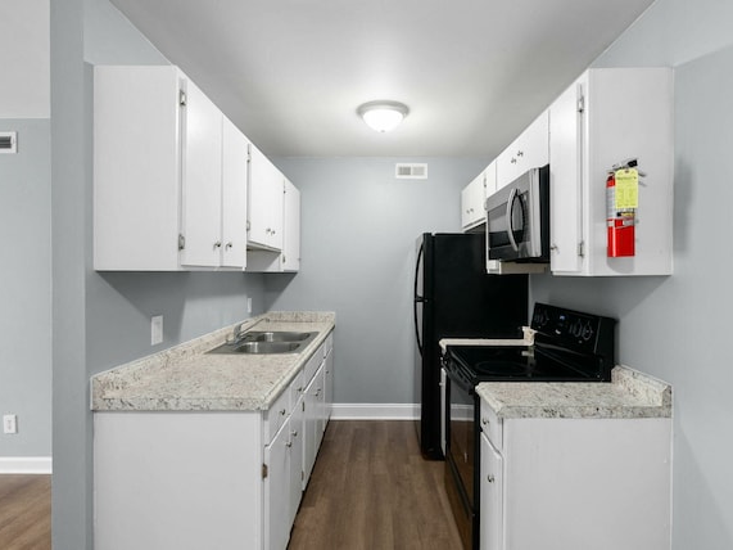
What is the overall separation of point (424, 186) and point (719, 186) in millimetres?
2777

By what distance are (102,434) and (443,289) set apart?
223 cm

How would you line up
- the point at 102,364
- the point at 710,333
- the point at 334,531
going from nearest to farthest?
the point at 710,333, the point at 102,364, the point at 334,531

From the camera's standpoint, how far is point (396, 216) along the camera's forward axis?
3.98 m

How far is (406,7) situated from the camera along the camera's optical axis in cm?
172

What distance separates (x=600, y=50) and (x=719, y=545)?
7.20ft

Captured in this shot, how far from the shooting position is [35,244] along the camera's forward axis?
2904 mm

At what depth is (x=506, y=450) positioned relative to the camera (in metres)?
1.53

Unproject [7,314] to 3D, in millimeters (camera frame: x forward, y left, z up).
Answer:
(2901, 2567, -280)

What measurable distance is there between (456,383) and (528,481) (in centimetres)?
71

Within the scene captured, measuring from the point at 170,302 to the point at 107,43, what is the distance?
3.99 ft

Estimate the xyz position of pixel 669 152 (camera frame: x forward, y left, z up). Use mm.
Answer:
(1512, -1178, 476)

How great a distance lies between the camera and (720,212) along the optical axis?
132 cm

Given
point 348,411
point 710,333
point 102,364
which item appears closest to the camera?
point 710,333

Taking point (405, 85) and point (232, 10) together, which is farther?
point (405, 85)

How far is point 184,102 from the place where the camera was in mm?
1596

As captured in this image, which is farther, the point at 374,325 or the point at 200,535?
the point at 374,325

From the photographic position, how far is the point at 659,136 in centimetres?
151

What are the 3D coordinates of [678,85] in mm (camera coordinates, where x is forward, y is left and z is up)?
(1500, -1203, 730)

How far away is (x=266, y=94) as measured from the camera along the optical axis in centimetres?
261

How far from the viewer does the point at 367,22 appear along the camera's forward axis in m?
1.83

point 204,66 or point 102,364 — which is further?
point 204,66

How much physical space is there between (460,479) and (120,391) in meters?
1.71
